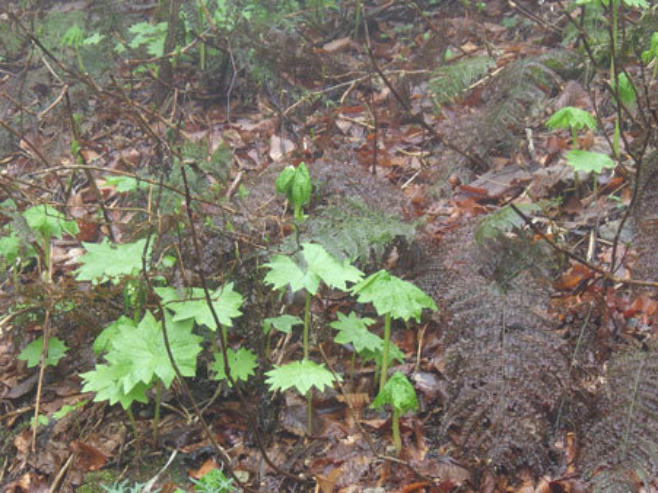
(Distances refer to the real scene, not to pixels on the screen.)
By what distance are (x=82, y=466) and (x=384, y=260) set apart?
4.99 ft

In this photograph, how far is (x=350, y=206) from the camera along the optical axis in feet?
10.2

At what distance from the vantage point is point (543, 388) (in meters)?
2.42

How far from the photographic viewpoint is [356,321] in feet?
9.21

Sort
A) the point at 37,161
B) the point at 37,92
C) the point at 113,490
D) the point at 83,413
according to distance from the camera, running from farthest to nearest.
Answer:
the point at 37,92, the point at 37,161, the point at 83,413, the point at 113,490

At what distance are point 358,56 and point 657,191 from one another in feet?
10.4

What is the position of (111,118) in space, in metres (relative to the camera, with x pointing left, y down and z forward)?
(1.64, -0.96, 5.43)

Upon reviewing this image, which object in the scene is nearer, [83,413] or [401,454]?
[401,454]

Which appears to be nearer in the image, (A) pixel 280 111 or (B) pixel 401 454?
(B) pixel 401 454

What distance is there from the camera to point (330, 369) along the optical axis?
9.13 feet

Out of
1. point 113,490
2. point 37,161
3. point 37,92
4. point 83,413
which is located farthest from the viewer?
point 37,92

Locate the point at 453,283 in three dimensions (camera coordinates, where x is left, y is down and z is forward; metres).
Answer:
(-0.49, 0.15, 2.84)

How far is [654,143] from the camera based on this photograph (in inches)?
126

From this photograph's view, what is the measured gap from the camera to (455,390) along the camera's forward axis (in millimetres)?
2516

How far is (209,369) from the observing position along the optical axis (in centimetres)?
302

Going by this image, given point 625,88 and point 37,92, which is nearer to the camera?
point 625,88

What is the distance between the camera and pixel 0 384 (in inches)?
132

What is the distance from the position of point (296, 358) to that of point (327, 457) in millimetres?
520

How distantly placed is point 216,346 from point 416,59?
2.98 meters

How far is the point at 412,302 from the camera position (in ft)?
7.73

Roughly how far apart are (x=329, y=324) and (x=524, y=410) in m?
0.84

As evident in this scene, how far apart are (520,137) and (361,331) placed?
1797 millimetres

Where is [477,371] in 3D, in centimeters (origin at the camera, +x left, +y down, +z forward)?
(-51, 43, 249)
